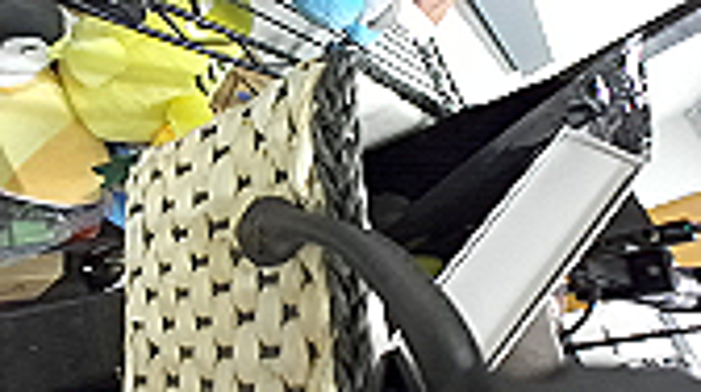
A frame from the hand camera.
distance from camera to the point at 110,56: 39.5cm
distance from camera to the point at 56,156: 43.3cm
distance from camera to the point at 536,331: 36.4cm
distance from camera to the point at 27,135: 40.5cm
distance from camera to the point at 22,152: 40.5cm
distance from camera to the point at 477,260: 28.4cm
